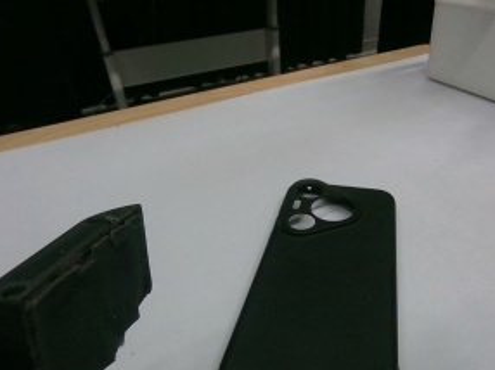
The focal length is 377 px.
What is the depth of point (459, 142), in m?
0.352
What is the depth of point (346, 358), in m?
0.166
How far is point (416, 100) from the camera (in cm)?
43.6
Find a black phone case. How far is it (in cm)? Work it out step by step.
Location: (321, 293)
Edges: (248, 296), (395, 296)
Size in pixels = 395 − 248 = 147 px
Actual size ≈ 7.6 cm
Depth = focal length × actual size ÷ size in pixels = 377 × 7.6 ÷ 147 = 19.5 cm
